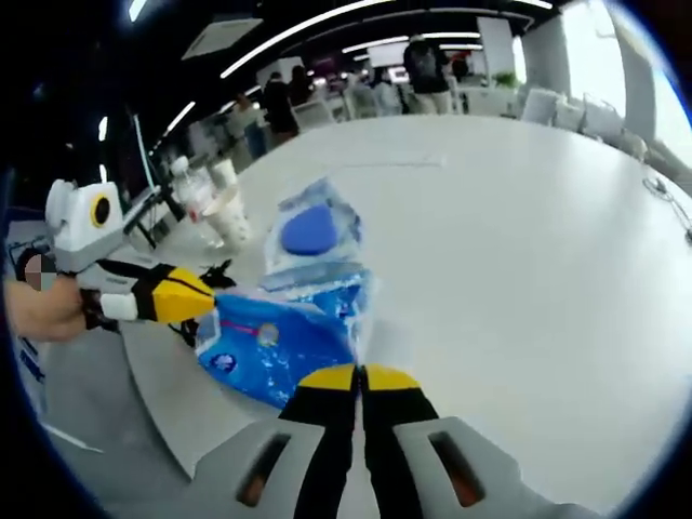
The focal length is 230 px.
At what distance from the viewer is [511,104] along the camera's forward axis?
1.846 m

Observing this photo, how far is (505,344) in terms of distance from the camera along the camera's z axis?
0.474ft

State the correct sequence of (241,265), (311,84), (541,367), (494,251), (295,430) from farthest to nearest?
(311,84), (241,265), (494,251), (541,367), (295,430)

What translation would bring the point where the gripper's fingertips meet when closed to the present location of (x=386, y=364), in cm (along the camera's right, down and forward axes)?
(1.1, 2.2, 3.5)

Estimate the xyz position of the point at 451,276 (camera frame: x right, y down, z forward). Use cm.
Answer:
(9.0, 1.2, 20.6)

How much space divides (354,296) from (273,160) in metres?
0.772

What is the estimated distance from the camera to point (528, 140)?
1.439ft

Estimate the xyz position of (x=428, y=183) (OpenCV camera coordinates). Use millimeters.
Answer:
(115, -130, 342)

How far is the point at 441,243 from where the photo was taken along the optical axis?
0.239 metres

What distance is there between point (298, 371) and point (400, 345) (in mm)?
81

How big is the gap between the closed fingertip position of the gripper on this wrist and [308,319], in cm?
5.0

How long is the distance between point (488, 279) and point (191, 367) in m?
0.328

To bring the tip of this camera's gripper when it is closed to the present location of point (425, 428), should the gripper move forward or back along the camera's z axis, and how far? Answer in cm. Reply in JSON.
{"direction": "back", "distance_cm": 7.1}

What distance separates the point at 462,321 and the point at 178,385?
303mm

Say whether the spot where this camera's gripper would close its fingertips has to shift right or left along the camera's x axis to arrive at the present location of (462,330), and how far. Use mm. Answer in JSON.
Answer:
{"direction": "right", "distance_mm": 73}

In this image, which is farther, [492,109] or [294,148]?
[492,109]

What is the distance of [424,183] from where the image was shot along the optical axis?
34.4 cm

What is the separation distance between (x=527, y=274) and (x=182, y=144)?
587.2 centimetres

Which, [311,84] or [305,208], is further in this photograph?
[311,84]

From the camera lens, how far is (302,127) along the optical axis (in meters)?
2.509

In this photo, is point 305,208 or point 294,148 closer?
point 305,208

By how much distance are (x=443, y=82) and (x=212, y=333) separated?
9.119ft

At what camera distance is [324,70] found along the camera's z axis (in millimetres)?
2522

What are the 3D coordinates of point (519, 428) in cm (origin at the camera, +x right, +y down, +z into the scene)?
(11.1, 11.3, 9.5)

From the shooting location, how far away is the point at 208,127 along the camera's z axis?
3.678 meters

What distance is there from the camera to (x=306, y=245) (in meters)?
0.273

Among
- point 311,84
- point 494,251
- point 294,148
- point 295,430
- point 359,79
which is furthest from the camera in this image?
point 359,79
